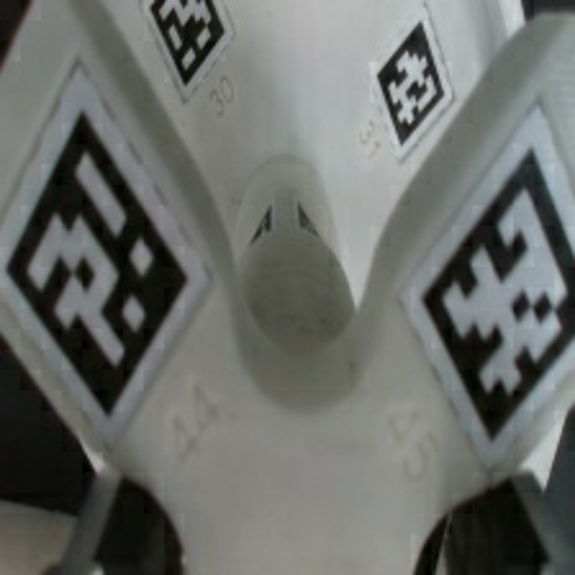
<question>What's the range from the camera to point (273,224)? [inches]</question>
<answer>Estimated at 4.9 in.</answer>
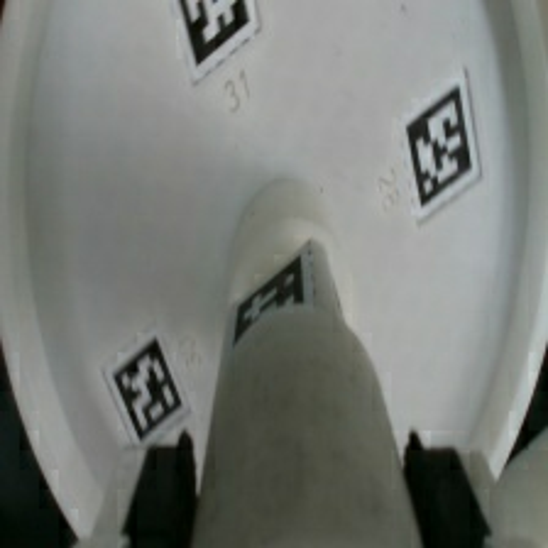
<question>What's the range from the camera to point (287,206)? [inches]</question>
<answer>Estimated at 5.7 in.</answer>
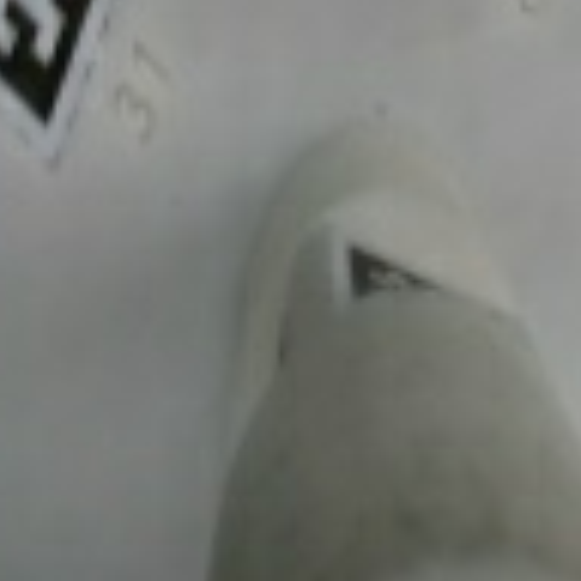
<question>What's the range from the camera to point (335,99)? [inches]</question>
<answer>Estimated at 6.1 in.</answer>
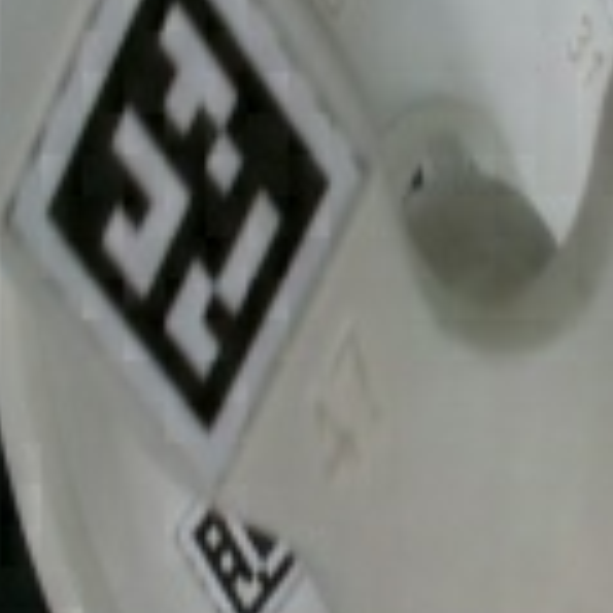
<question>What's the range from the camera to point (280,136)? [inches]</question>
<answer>Estimated at 3.2 in.</answer>
